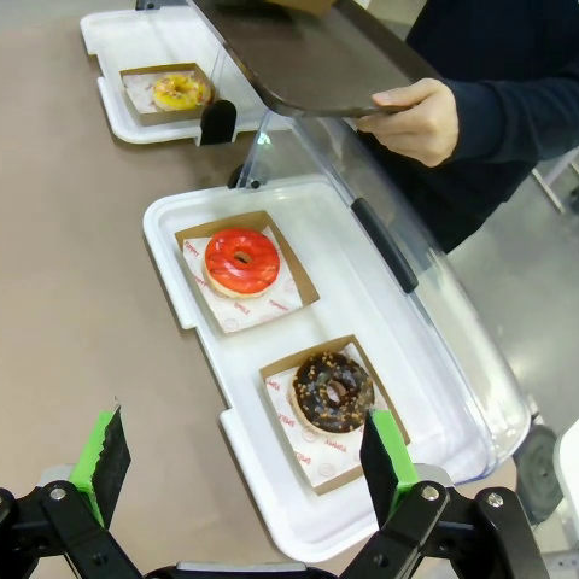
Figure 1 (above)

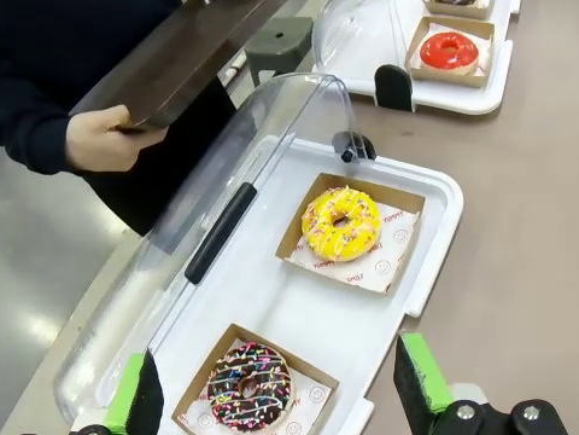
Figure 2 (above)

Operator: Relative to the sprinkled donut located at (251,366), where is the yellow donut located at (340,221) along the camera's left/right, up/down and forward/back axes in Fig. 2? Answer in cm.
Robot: 10.8 cm right, then 14.9 cm up, then 10.0 cm forward
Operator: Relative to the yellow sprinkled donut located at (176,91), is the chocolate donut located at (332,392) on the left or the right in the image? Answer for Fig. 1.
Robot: right
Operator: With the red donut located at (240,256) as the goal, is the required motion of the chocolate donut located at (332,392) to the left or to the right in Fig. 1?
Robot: left
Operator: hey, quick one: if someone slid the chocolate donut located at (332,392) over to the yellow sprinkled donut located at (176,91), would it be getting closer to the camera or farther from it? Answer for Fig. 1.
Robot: farther
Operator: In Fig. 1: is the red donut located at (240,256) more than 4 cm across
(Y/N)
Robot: Y
